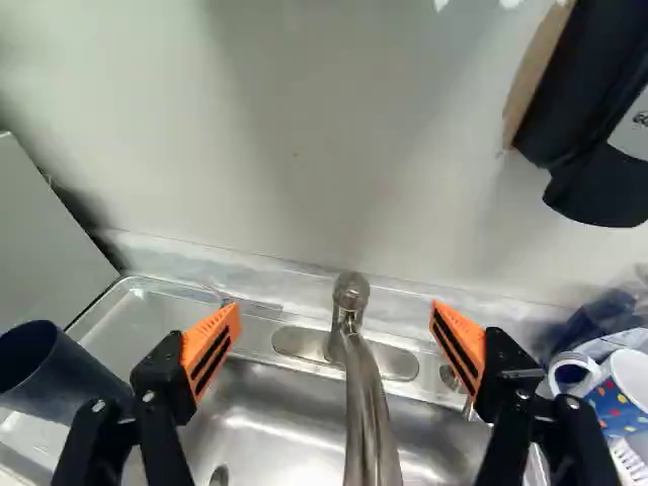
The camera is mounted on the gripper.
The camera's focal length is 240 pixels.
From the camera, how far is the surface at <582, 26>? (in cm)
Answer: 18 cm or so.
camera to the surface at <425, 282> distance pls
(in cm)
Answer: Its depth is about 43 cm.
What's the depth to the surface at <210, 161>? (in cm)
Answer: 35 cm from the camera.
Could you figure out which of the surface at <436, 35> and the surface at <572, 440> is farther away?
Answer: It's the surface at <436, 35>.
